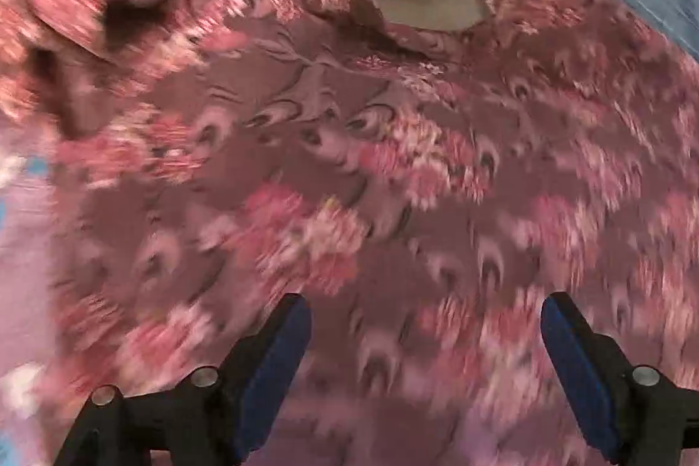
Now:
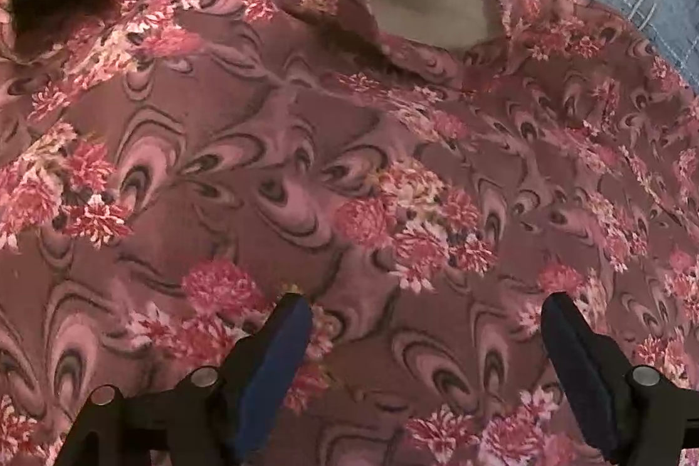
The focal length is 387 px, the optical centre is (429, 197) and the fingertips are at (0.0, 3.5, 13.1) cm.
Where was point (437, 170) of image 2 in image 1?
[436, 120]
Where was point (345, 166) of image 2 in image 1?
[364, 119]
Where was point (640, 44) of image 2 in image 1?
[619, 10]
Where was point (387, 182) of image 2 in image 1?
[397, 130]
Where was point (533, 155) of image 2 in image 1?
[526, 112]
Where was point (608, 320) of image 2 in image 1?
[600, 245]
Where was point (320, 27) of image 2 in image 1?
[338, 23]
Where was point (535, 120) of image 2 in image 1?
[528, 83]
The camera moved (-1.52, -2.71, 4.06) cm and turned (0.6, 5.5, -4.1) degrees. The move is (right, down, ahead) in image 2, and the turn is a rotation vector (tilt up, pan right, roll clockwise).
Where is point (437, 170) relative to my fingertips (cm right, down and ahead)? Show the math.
Same point in image 1: (436, 120)
Lens distortion: small
Without the rotation = (436, 120) rotated by (-0.6, -5.5, 4.1) degrees = (404, 123)
Disparity in y = 123 - 170 = -47 px
Pixels from centre = 123 - 197 = -74 px
Depth = (focal length * move down - pixels from centre * move ahead) / disparity = (387 * (-2.71) - (-74) * 4.06) / (-47) = (-1048.77 - (-300.44)) / (-47) = -748.33 / (-47) = 15.9 cm
Right of the camera = (x - centre x) * depth / focal length = (437 - 429) * 15.9 / 387 = 0.3 cm
Down from the camera = (y - centre y) * depth / focal length = (170 - 197) * 15.9 / 387 = -1.1 cm
From the fingertips = (right, down, depth) - fingertips = (0.3, -1.1, 15.9) - (0.0, 3.5, 13.1) = (0.3, -4.6, 2.8) cm
Between the fingers? no
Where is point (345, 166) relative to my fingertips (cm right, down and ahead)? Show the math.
Same point in image 1: (364, 119)
Lens distortion: small
Without the rotation = (364, 119) rotated by (-0.6, -5.5, 4.1) degrees = (331, 116)
Disparity in y = 116 - 166 = -50 px
Pixels from centre = 116 - 197 = -81 px
Depth = (focal length * move down - pixels from centre * move ahead) / disparity = (387 * (-2.71) - (-81) * 4.06) / (-50) = (-1048.77 - (-328.86)) / (-50) = -719.91 / (-50) = 14.4 cm
Right of the camera = (x - centre x) * depth / focal length = (345 - 429) * 14.4 / 387 = -3.1 cm
Down from the camera = (y - centre y) * depth / focal length = (166 - 197) * 14.4 / 387 = -1.2 cm
From the fingertips = (right, down, depth) - fingertips = (-3.1, -1.2, 14.4) - (0.0, 3.5, 13.1) = (-3.1, -4.7, 1.3) cm
Between the fingers? no
